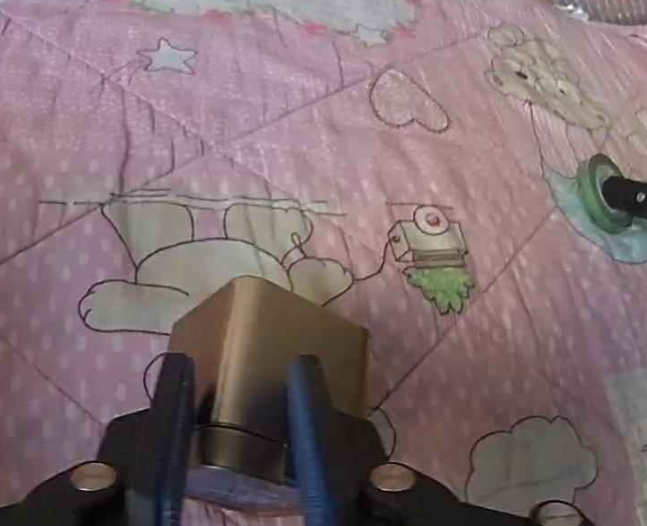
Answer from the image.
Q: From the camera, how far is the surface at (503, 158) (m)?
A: 0.30 m from the camera.
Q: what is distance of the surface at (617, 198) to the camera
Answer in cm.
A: It's roughly 28 cm from the lens.
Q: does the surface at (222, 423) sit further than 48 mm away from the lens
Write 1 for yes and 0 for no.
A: 1
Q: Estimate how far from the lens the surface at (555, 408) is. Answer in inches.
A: Close to 9 in.
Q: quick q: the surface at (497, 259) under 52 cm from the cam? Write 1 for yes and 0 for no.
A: 1
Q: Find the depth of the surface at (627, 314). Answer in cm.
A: Looks like 27 cm.
